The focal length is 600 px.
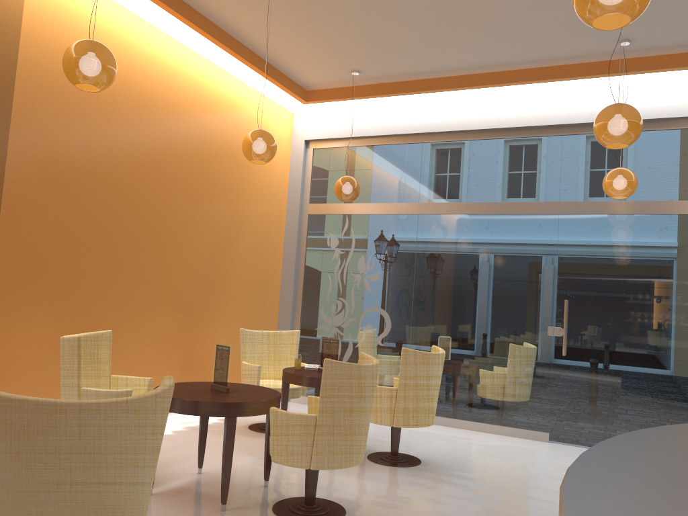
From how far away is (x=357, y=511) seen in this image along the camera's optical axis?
3.90 meters

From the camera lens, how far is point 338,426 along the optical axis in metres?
3.58

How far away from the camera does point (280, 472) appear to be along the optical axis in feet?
15.3

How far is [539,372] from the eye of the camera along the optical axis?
656cm

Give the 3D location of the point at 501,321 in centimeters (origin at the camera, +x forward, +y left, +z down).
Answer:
(679, -180, 72)

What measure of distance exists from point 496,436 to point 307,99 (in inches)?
182

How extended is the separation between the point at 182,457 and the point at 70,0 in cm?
386

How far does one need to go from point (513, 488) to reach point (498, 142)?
3.97m

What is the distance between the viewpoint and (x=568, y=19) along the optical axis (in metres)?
5.29

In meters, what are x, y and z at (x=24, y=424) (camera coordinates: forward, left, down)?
(1.84, 0.99, 0.51)

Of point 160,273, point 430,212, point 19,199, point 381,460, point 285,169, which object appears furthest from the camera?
point 285,169

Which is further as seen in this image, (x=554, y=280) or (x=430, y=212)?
(x=430, y=212)

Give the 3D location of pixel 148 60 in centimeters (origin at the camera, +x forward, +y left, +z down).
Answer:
(568, 187, -188)

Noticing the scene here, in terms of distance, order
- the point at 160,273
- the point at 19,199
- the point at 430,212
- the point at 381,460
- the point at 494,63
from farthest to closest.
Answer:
the point at 430,212, the point at 494,63, the point at 160,273, the point at 381,460, the point at 19,199

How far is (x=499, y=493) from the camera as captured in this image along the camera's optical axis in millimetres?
4511

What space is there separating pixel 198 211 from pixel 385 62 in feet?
8.54

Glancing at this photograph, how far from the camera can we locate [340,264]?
25.4 ft

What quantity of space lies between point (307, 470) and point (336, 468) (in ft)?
1.09

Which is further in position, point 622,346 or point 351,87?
point 351,87

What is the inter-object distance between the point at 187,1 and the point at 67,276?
2697mm

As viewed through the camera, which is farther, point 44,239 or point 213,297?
point 213,297

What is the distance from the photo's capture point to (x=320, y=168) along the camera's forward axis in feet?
26.2

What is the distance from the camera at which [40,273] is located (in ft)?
15.5
